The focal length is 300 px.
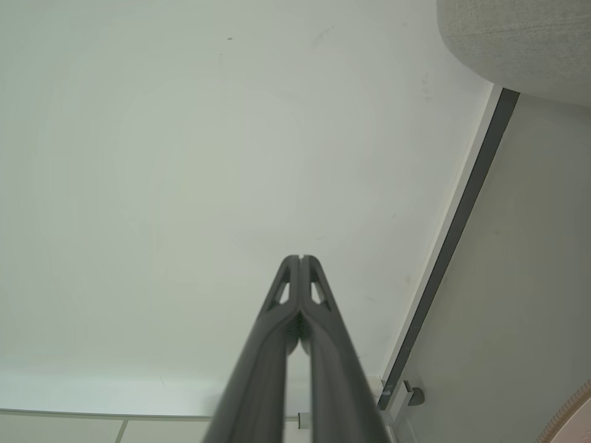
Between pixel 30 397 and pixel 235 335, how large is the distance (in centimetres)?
83.5

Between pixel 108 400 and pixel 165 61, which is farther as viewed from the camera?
pixel 108 400

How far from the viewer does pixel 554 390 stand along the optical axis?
1.553 feet

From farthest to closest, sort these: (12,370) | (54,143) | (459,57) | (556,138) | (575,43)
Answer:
(12,370), (54,143), (556,138), (459,57), (575,43)

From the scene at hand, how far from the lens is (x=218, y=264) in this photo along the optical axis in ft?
2.61

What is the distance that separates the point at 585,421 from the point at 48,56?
99.9 centimetres

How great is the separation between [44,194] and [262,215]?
0.49 m

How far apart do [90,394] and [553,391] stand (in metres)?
1.35

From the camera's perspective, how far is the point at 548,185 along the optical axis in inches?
21.25

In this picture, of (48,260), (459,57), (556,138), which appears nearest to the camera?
(459,57)

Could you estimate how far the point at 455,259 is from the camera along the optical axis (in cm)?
80.1

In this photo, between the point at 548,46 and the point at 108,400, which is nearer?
the point at 548,46

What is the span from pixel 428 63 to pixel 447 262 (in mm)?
507

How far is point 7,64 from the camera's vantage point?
564 millimetres

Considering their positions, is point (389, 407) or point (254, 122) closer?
point (254, 122)

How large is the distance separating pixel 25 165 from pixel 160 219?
11.48 inches

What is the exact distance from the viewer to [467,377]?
2.304 feet

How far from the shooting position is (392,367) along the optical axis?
3.319 ft

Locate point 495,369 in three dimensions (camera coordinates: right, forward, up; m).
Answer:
(0.440, 0.616, -0.326)

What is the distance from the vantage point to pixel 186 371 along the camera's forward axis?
3.266 ft

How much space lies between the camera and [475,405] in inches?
26.12

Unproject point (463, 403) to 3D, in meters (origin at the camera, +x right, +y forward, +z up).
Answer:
(0.425, 0.705, -0.463)

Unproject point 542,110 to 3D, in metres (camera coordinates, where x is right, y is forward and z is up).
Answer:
(0.474, 0.566, 0.215)
